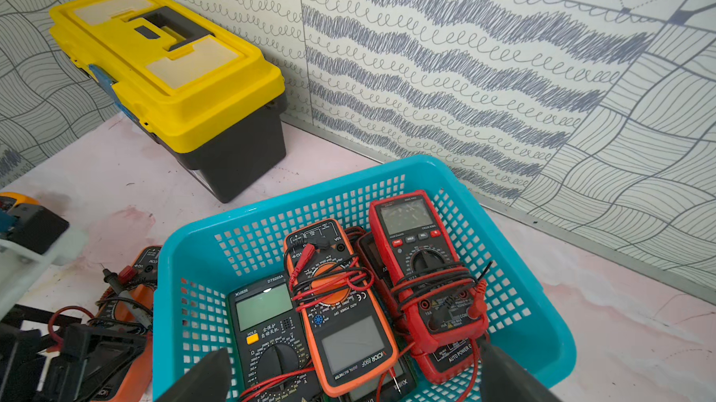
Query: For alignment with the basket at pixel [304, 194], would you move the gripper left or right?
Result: left
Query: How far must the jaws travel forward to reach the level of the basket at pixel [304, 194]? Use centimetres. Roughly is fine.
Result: about 23 cm
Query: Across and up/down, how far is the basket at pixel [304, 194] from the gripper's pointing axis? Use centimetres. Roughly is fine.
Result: 6 cm to the left; 4 cm down
